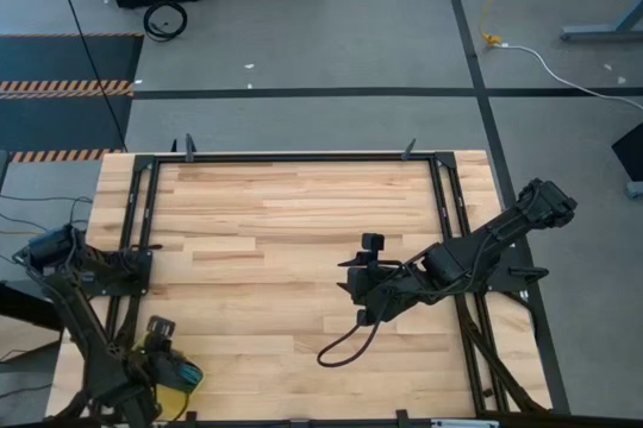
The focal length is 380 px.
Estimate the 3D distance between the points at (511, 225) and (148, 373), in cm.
72.4
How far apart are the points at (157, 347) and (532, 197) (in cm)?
78.0
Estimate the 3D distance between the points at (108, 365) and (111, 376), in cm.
1.8
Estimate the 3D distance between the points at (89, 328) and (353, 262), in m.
0.494
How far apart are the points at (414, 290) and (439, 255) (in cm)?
7.3
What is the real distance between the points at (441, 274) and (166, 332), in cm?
56.3
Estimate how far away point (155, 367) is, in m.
0.764
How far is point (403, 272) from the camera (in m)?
0.693
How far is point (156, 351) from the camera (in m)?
0.802
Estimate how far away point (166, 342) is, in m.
0.831
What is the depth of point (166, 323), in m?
0.806
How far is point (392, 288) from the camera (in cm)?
61.1
